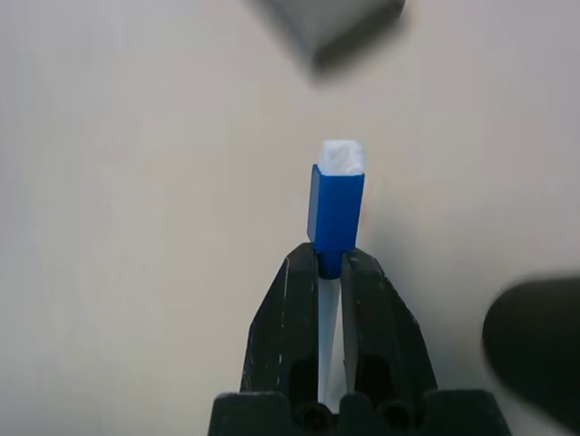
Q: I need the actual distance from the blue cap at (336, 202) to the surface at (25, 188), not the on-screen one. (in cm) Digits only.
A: 17.9
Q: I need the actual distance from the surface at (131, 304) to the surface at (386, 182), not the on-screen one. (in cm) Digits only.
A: 14.1
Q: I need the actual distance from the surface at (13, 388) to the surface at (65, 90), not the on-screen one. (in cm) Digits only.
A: 15.6
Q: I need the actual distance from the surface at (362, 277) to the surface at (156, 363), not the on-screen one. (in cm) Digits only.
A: 13.3
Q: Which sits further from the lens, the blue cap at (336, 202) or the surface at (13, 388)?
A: surface at (13, 388)
